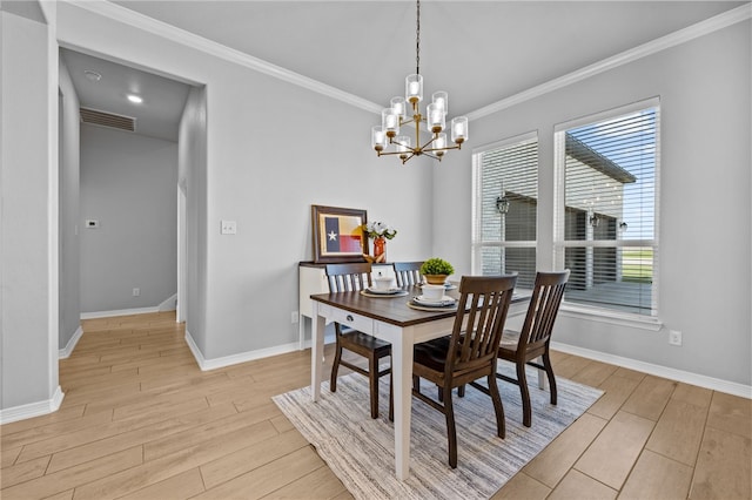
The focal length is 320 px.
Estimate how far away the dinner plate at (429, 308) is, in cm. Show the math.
Opposite edges: (408, 306), (456, 308)
Actual size ≈ 26.7 cm
Size in the image = √((456 - 408)² + (308 - 306)²) = 48 px
Distance from the camera = focal length × actual size / size in the image = 320 × 26.7 / 48 = 178.0 cm
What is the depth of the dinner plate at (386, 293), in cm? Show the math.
Opposite edges: (360, 292), (408, 294)
Actual size ≈ 33.2 cm
Size in the image = √((408 - 360)² + (294 - 292)²) = 48 px
Distance from the camera = focal length × actual size / size in the image = 320 × 33.2 / 48 = 221.3 cm
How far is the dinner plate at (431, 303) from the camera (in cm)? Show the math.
Opposite edges: (412, 301), (456, 301)
Actual size ≈ 25.7 cm
Size in the image = 456 - 412 = 44 px
Distance from the camera = focal length × actual size / size in the image = 320 × 25.7 / 44 = 186.9 cm
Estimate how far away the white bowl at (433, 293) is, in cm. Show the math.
Opposite edges: (421, 292), (445, 292)
Actual size ≈ 13.9 cm
Size in the image = 445 - 421 = 24 px
Distance from the camera = focal length × actual size / size in the image = 320 × 13.9 / 24 = 185.3 cm
